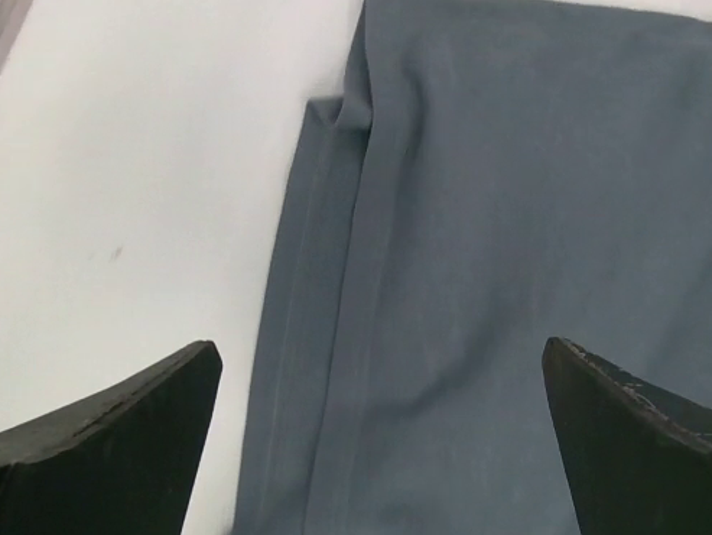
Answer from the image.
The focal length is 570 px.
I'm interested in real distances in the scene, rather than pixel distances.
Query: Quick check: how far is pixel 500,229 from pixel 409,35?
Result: 12.8 centimetres
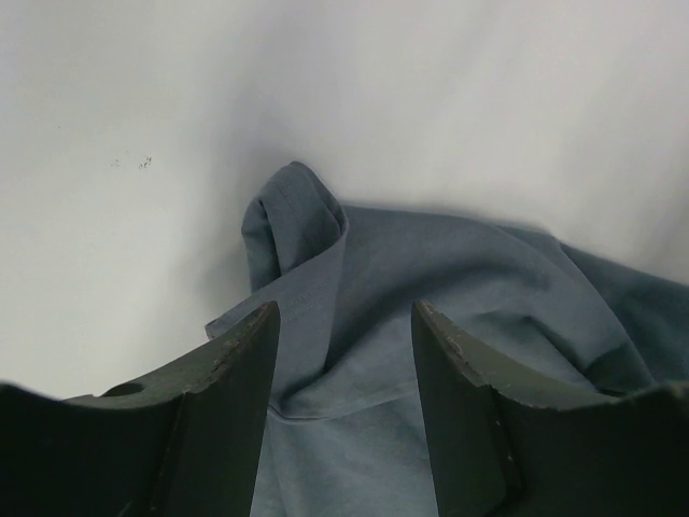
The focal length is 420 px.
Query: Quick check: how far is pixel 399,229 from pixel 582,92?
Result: 13.3 centimetres
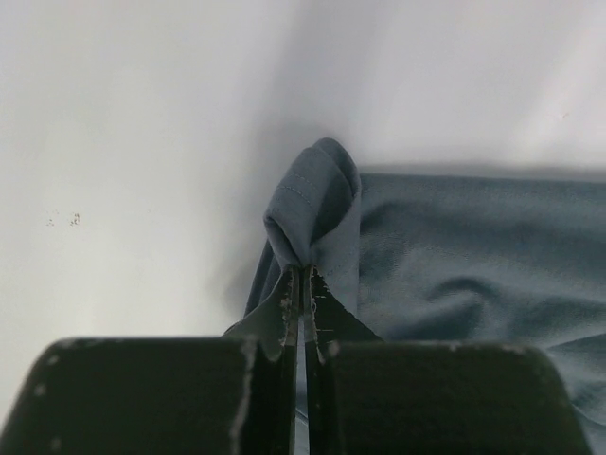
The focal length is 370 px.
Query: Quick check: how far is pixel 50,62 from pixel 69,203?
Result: 6.3 centimetres
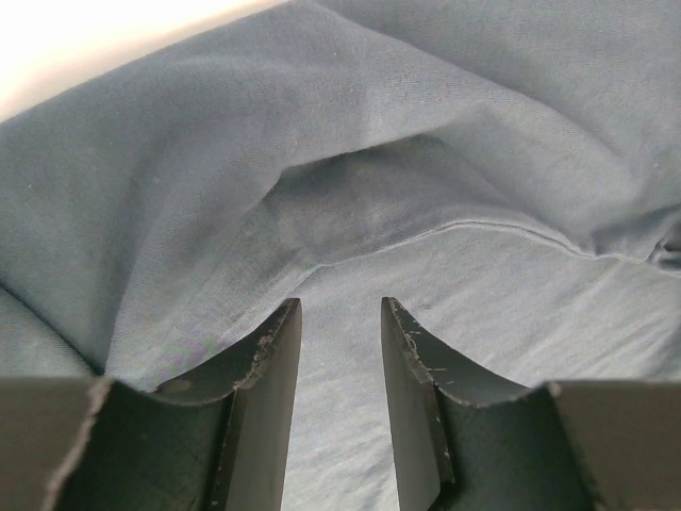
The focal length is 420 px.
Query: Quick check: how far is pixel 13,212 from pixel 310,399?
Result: 14.8 centimetres
